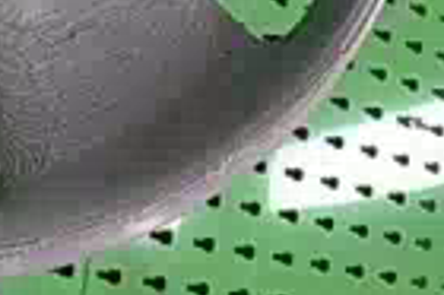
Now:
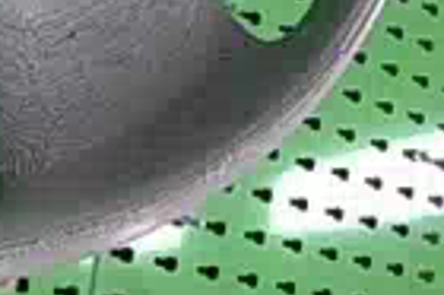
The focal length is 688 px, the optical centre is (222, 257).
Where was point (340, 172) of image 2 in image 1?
[335, 141]
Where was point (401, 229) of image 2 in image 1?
[397, 197]
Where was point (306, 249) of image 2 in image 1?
[302, 219]
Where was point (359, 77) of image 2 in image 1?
hidden
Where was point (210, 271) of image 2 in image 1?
[206, 243]
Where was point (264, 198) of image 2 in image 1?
[259, 170]
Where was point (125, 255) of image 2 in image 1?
hidden
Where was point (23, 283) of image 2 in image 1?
hidden
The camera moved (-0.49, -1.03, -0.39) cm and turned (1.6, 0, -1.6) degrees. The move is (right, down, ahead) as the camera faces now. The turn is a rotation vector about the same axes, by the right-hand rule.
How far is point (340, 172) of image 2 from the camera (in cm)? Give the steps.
In image 1: (335, 141)
Lens distortion: small
Corrected for the turn = (335, 141) rotated by (-1.6, 0, 1.6) degrees = (337, 164)
Parallax in y = 164 − 172 = -8 px, too small to triangulate
Estimated depth ≈ 85.4 cm
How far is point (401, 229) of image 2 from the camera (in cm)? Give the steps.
In image 1: (397, 197)
Lens distortion: small
Corrected for the turn = (397, 197) rotated by (-1.6, 0, 1.6) degrees = (398, 221)
Parallax in y = 221 − 229 = -8 px, too small to triangulate
Estimated depth ≈ 87.8 cm
